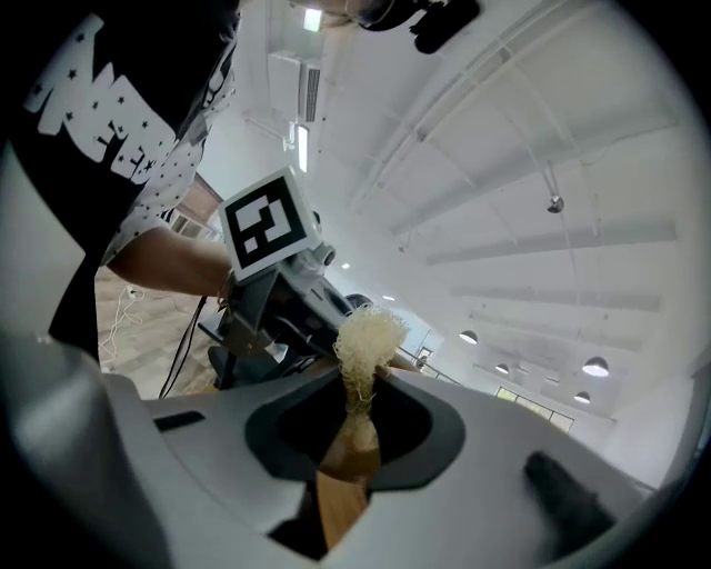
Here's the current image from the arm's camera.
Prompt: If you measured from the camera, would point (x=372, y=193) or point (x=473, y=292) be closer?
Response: Point (x=372, y=193).

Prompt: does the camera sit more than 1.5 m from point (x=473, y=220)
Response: Yes.

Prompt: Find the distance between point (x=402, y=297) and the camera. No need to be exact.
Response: ~6.6 m.

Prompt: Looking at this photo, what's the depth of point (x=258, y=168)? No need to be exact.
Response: ~3.8 m.

